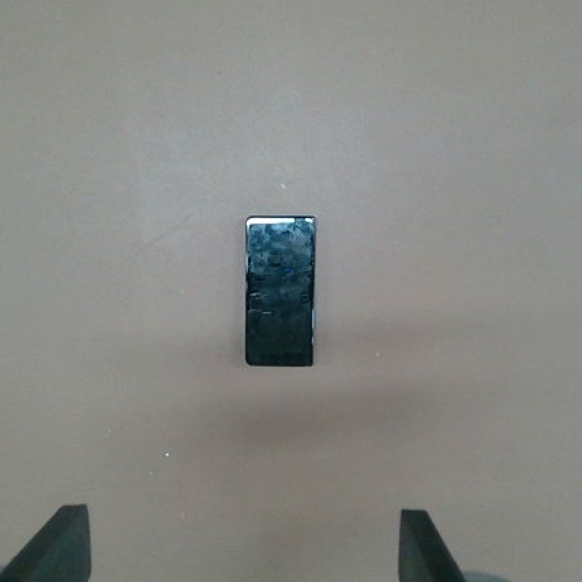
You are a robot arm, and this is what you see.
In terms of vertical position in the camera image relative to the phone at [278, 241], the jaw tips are further down.
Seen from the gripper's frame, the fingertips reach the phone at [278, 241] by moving 0.3 inches to the right, 4.1 inches up and 15.5 inches forward.
